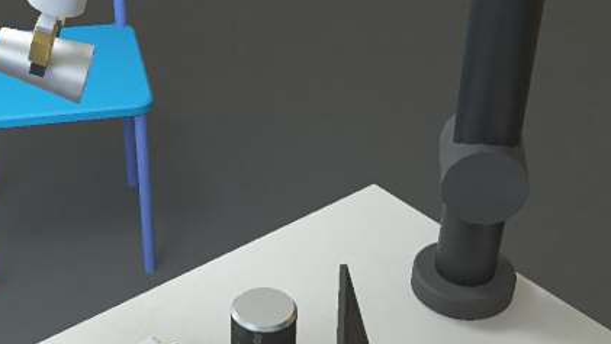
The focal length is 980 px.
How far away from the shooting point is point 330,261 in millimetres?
1330

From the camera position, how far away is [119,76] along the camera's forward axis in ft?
7.134

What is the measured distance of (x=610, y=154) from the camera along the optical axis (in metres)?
2.867

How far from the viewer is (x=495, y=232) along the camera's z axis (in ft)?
3.952

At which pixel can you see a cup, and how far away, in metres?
(58, 68), 1.142 metres
